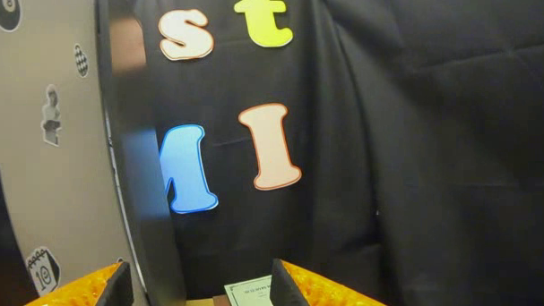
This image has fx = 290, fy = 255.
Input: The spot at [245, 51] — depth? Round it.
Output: About 35 inches.
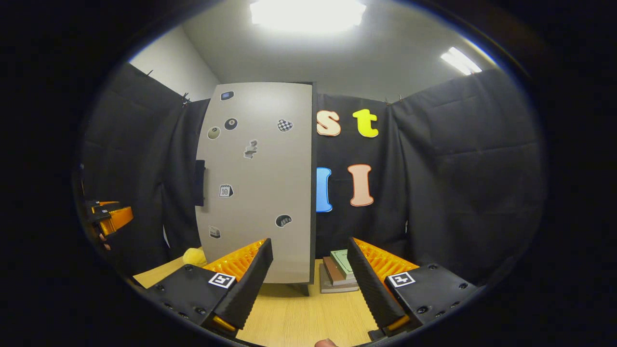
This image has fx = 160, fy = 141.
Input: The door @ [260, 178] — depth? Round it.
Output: About 13 inches.
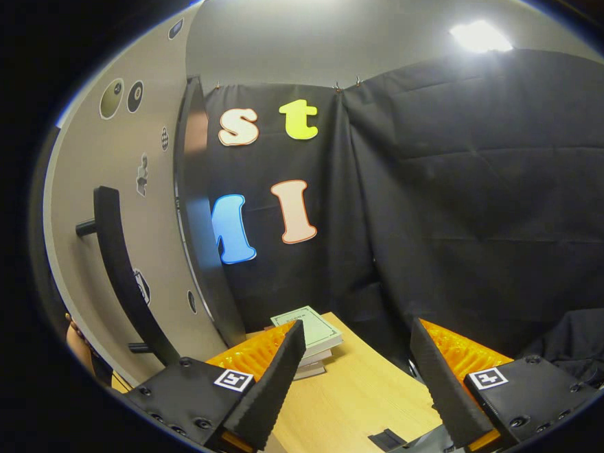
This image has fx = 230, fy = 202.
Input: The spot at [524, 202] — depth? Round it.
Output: About 15 inches.
